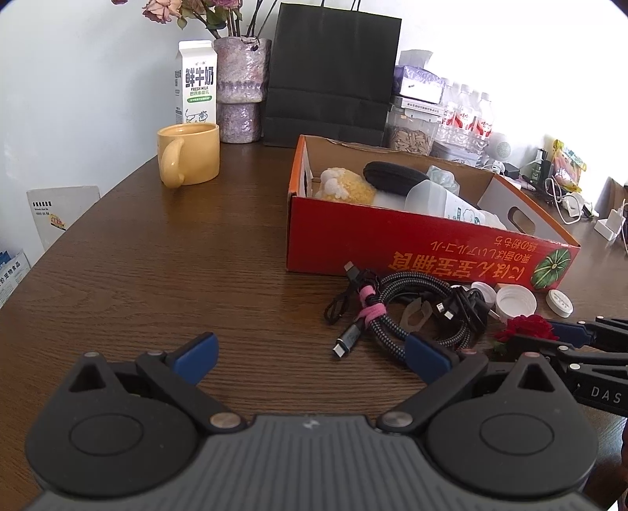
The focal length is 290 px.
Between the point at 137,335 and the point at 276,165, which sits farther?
the point at 276,165

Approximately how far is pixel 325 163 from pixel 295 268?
0.227m

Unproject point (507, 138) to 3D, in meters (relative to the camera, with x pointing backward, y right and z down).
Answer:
(-0.624, 0.538, -0.340)

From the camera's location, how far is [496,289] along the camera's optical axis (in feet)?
0.845

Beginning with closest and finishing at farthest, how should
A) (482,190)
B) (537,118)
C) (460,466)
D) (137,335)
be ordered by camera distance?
(460,466), (137,335), (482,190), (537,118)

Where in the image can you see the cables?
(412, 311)

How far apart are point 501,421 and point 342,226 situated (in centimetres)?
18.5

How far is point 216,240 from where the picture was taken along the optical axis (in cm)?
28.4

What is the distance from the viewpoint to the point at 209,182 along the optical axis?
15.95 inches

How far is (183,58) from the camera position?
1.357 ft

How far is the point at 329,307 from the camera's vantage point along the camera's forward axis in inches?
8.28

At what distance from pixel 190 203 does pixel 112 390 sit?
319 mm

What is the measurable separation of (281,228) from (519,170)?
0.778 meters

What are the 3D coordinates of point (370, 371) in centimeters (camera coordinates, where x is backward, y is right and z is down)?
(-18.2, 3.9, 7.2)

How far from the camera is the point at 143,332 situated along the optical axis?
0.597 ft

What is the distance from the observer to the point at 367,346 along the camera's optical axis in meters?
0.199

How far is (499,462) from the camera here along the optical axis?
0.126 ft
